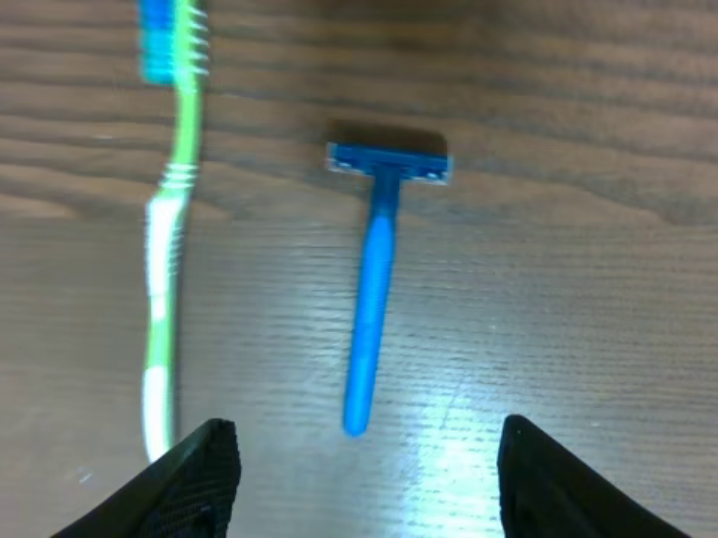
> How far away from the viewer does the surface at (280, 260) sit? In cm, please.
Around 18.9 centimeters
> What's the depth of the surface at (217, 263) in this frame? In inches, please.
Around 7.5 inches
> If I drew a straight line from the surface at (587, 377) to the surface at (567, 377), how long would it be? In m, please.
Around 0.008 meters
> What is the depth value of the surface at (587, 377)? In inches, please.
Around 7.6 inches
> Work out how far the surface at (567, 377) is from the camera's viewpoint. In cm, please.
Around 19.3 centimeters
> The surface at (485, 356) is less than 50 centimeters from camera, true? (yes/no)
Yes
